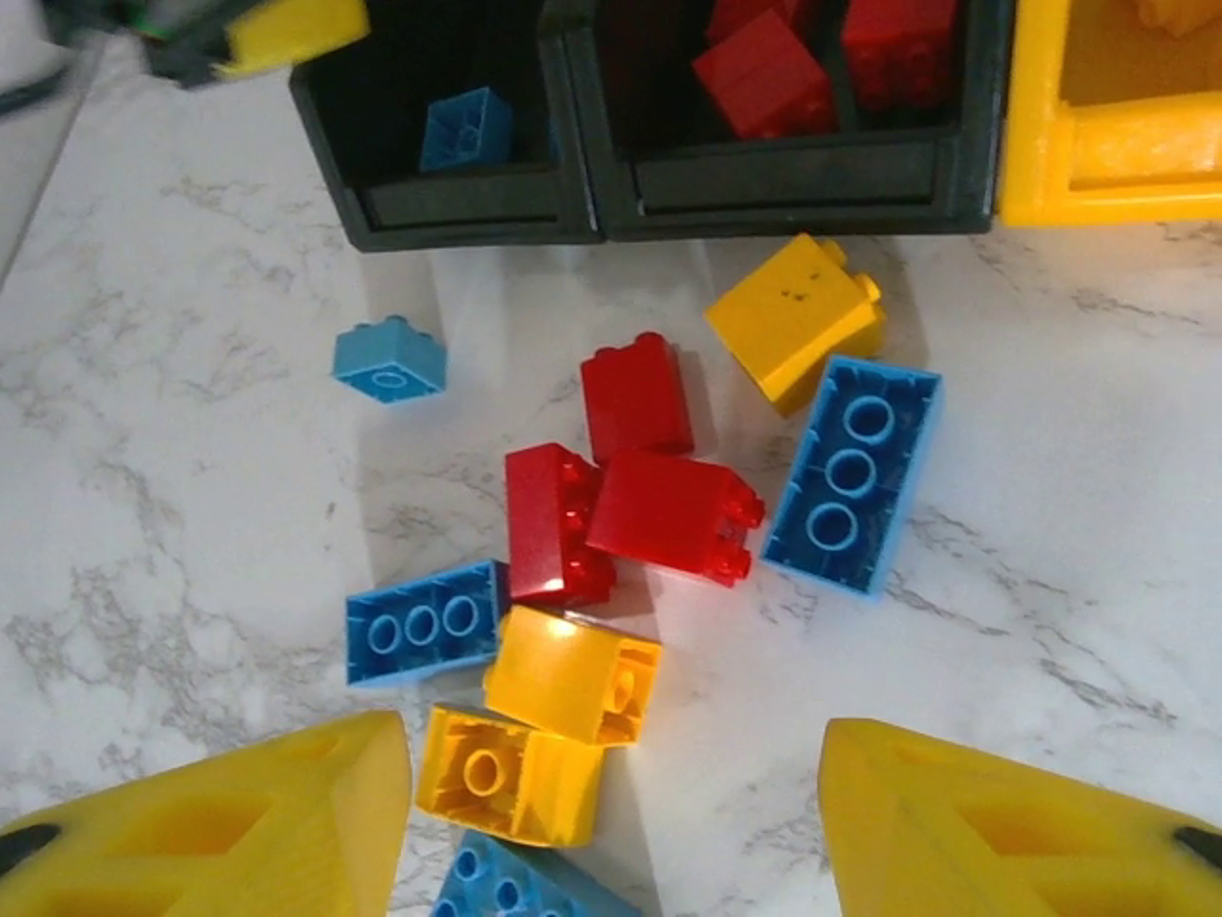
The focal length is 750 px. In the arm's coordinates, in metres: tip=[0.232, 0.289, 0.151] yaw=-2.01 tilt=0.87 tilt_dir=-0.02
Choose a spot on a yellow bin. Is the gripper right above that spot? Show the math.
Yellow bin: pixel (1127, 144)
Where the gripper would land: (830, 746)
Offset right in the picture ≈ 0.091 m
Offset up in the picture ≈ 0.137 m
Picture right, in the arm's axes = (cos(yaw), sin(yaw)) = (cos(-2.01), sin(-2.01)) = (-0.425, -0.905)
Picture up, in the arm's axes = (-sin(yaw), cos(yaw)) = (0.905, -0.425)
Move = offset right · picture right + offset up · picture up = 0.091 · (-0.425, -0.905) + 0.137 · (0.905, -0.425) = (0.085, -0.141) m
Target = tip + move = (0.232, 0.289) + (0.085, -0.141) = (0.317, 0.148) m
Distance to move = √(0.085² + (-0.141)²) = 0.165 m
Lined up (within 0.02 m)? 0.165 ≥ 0.02, so no
